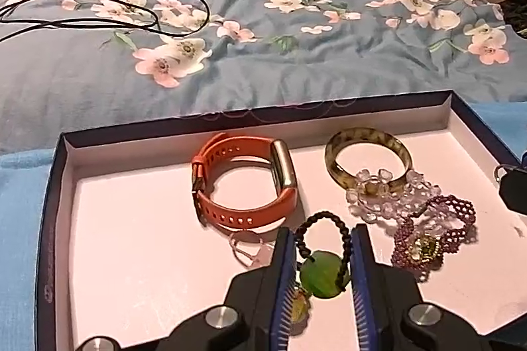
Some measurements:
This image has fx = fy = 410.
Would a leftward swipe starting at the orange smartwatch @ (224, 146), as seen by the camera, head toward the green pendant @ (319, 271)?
no
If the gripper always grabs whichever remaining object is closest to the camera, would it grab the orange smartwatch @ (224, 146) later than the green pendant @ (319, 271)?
yes
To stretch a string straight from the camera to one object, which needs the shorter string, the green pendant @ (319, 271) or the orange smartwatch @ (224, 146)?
the green pendant
